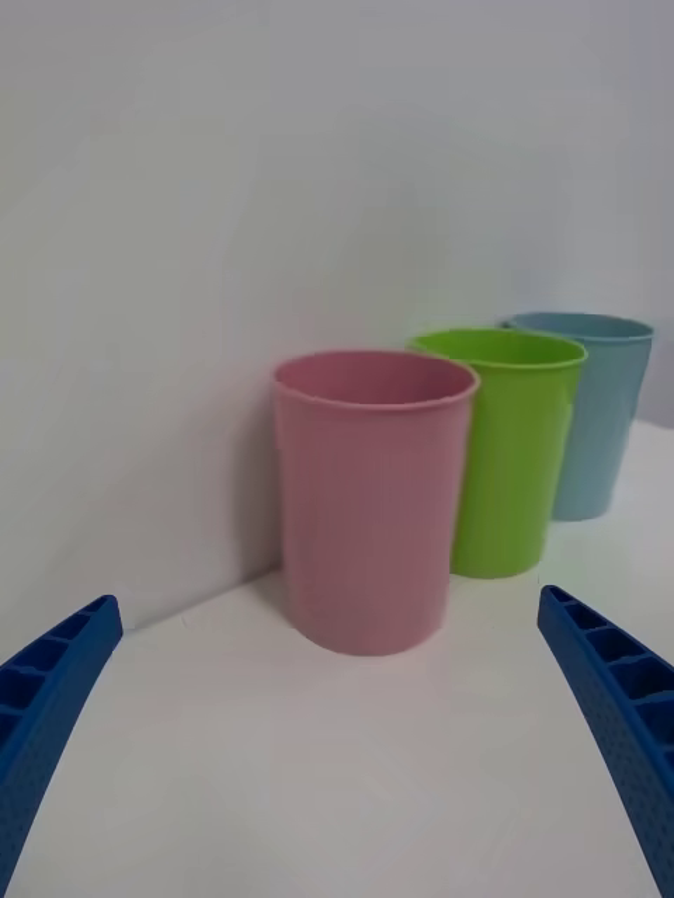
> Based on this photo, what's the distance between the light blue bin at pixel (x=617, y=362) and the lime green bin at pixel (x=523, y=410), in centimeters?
They're about 17.4 centimeters apart.
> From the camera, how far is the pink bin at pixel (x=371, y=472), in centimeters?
Estimated at 39.2 centimeters.
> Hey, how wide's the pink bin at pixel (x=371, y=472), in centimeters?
It's about 14.2 centimeters across.
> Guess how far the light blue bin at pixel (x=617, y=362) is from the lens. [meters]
0.584 meters.
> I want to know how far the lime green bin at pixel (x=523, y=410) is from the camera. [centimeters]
Looks like 48.9 centimeters.
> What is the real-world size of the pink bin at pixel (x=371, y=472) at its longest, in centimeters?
My estimate is 26.9 centimeters.
